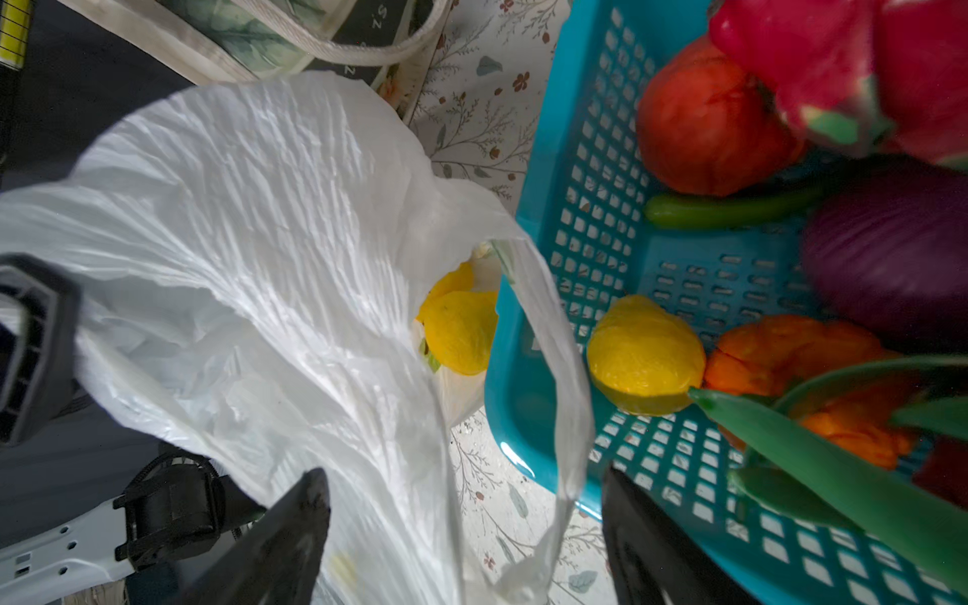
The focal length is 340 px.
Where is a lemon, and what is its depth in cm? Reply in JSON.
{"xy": [644, 356], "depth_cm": 16.7}
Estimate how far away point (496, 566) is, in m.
0.270
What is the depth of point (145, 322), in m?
0.123
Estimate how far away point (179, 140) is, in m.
0.108
